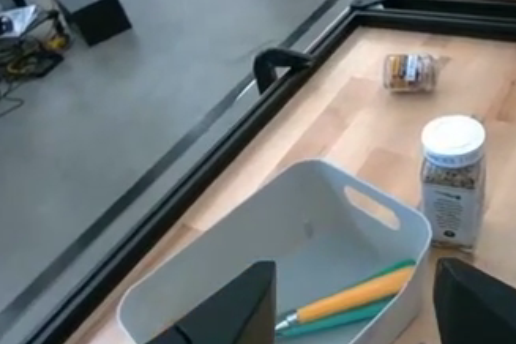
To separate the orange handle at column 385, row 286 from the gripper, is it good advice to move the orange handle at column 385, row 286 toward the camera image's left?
No
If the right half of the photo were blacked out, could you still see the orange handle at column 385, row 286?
No
